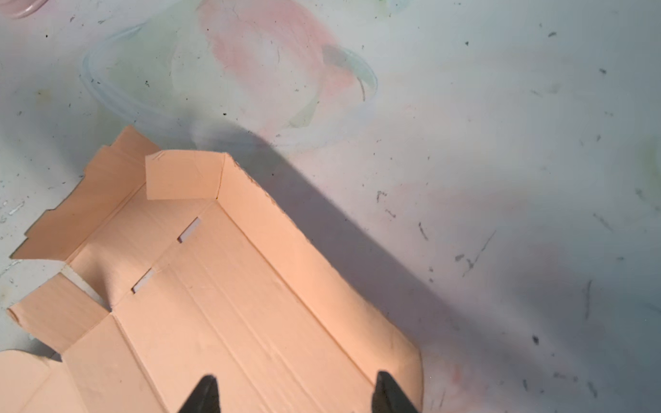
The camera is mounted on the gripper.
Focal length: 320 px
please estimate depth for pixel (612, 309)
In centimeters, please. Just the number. 17.4
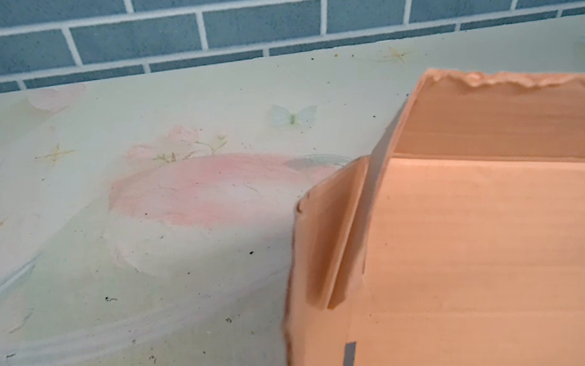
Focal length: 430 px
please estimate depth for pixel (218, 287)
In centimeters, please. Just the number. 24.9
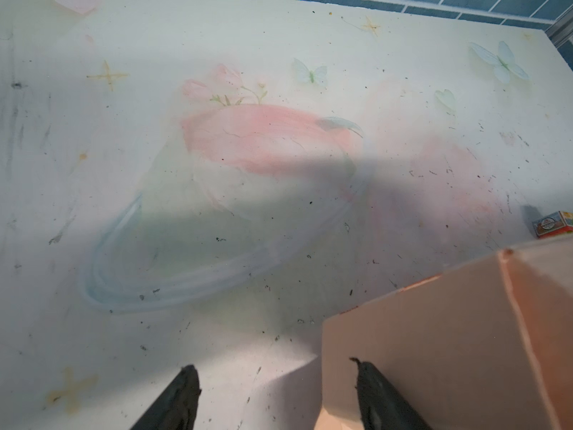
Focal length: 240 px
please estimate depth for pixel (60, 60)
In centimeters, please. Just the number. 20.2
